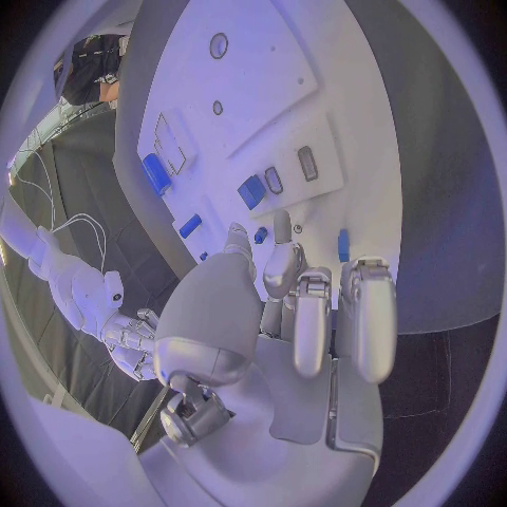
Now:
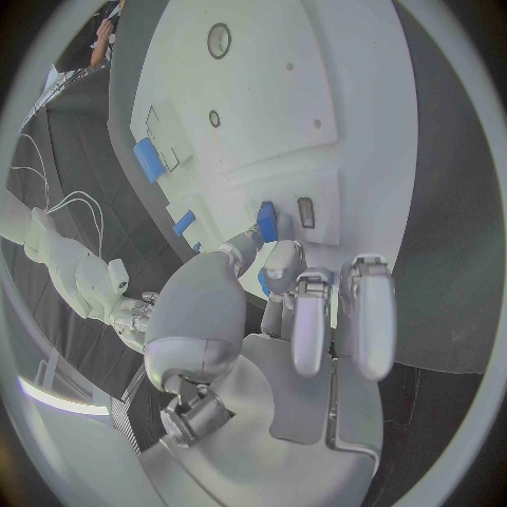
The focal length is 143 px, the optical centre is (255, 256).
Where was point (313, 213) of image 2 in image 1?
[313, 161]
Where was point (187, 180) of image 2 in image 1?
[192, 183]
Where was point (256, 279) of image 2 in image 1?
hidden
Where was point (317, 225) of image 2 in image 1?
[320, 173]
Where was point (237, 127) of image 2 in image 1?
[237, 107]
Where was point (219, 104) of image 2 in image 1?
[221, 93]
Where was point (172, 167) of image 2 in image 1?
[179, 168]
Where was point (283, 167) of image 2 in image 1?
[280, 130]
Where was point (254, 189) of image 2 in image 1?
[256, 162]
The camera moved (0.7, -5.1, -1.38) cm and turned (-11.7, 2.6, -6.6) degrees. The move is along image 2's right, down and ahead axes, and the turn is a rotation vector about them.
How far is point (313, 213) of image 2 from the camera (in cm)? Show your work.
In image 1: (313, 161)
Lens distortion: too large to triangulate
Depth by eye ≈ 10.6 cm
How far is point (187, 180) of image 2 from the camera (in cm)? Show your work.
In image 1: (192, 183)
Lens distortion: too large to triangulate
Depth by eye ≈ 18.7 cm
